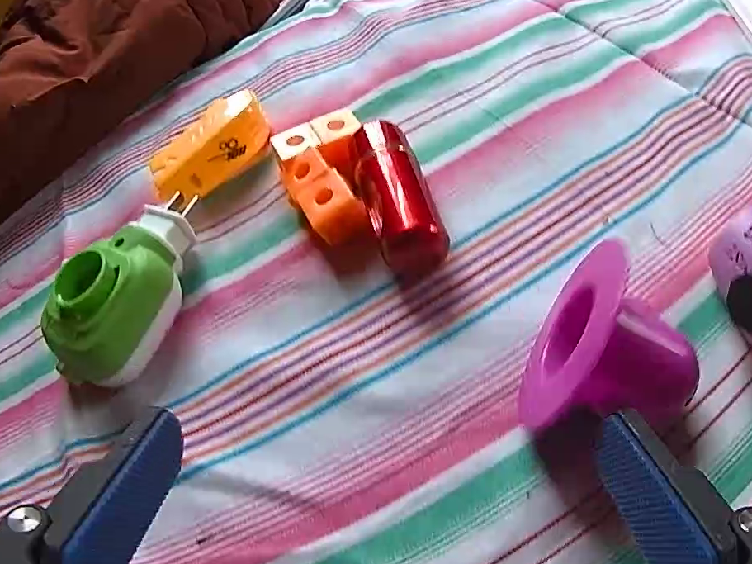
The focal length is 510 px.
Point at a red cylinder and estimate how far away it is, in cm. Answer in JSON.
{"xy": [400, 199], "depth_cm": 18.6}
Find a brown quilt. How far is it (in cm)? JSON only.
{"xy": [61, 58], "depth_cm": 28.5}
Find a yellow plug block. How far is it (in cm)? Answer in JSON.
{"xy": [210, 152], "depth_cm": 23.2}
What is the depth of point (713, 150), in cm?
19.3
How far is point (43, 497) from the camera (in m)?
0.157
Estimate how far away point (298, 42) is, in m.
0.308
